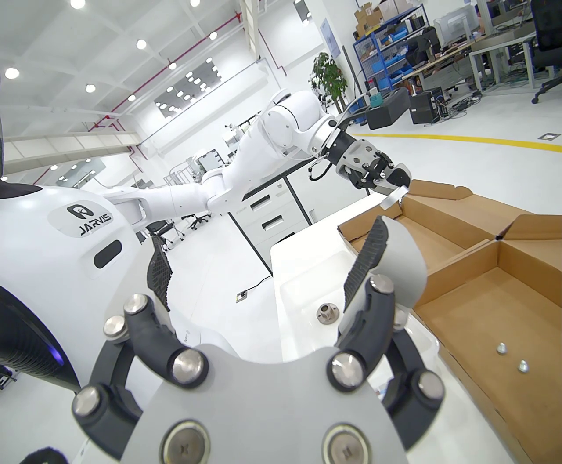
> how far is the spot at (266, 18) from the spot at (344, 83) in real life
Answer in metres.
~3.074 m
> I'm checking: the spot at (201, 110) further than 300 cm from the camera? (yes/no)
yes
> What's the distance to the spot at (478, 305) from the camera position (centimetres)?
~35.6 cm
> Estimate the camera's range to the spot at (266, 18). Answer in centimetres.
~521.5 cm
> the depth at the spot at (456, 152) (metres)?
~2.048 m
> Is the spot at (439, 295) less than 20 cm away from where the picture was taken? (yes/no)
no
